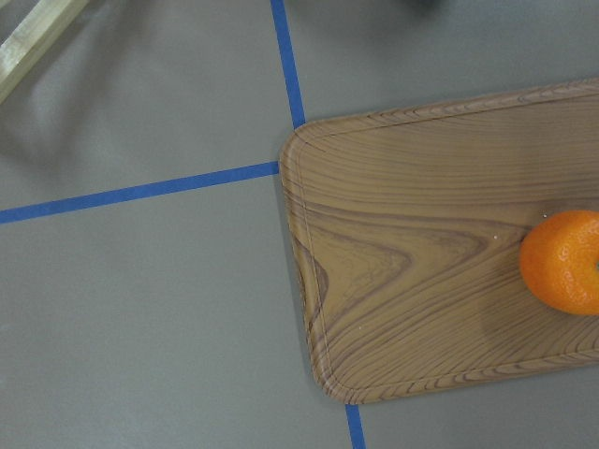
Operator: What's the distance to the spot at (130, 263) from the camera position?
1. 33.9 cm 2. 137.6 cm 3. 54.1 cm 4. 86.3 cm
Robot: 1. 33.9 cm
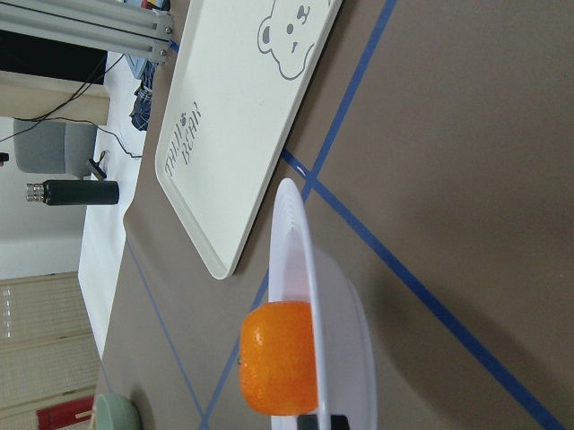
Operator: What's the distance to the spot at (126, 366) from the camera position?
1. 84.3 cm 2. 206.0 cm 3. 131.8 cm 4. 53.9 cm
Robot: 1. 84.3 cm
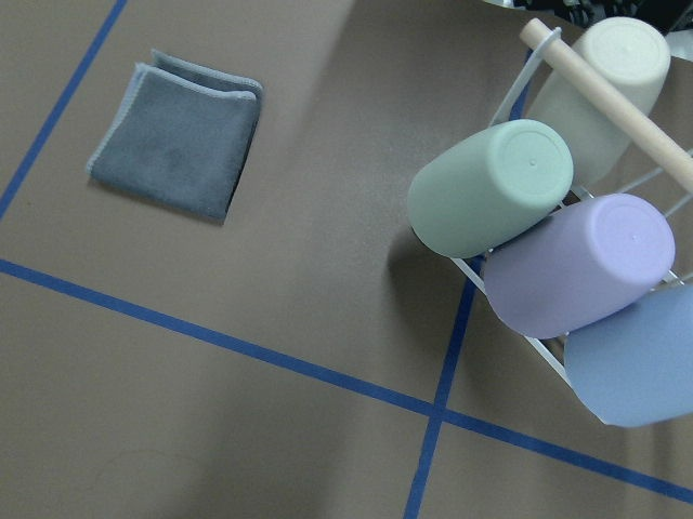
Operator: What's the distance to the spot at (495, 454) from the camera position?
1. 38.4 cm 2. 57.1 cm 3. 85.1 cm
Robot: 1. 38.4 cm
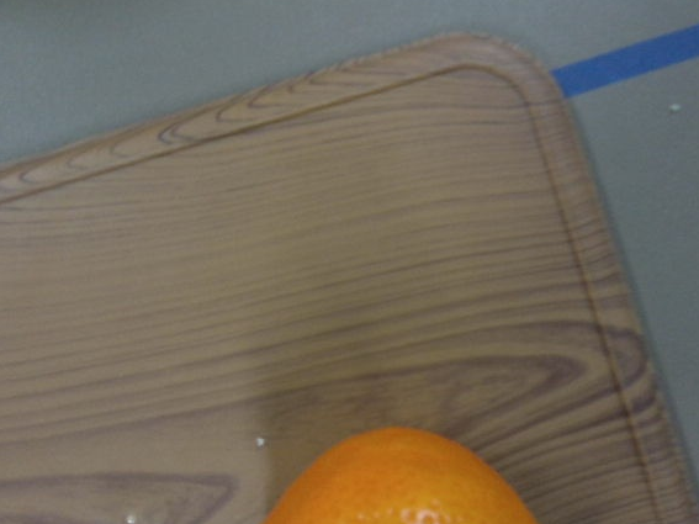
Operator: What's the distance to the spot at (620, 27) from the camera position?
1. 37.6 cm 2. 17.8 cm 3. 79.3 cm
Robot: 2. 17.8 cm
